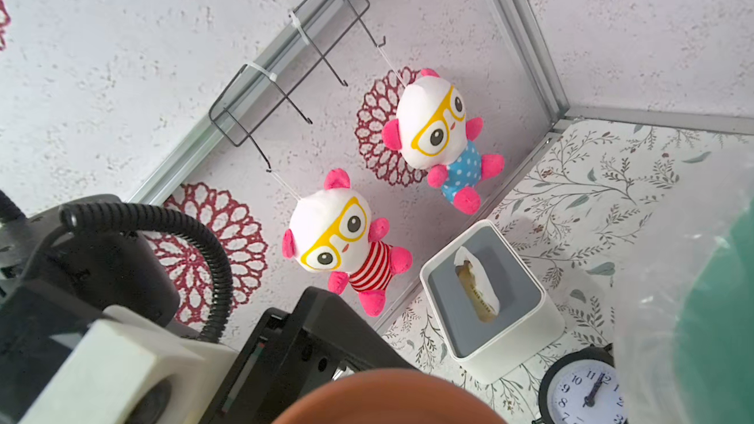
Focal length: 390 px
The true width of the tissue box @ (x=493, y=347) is 12.4 centimeters.
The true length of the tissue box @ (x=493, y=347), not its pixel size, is 18.8 centimeters.
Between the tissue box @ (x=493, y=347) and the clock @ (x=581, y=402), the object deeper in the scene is the tissue box.
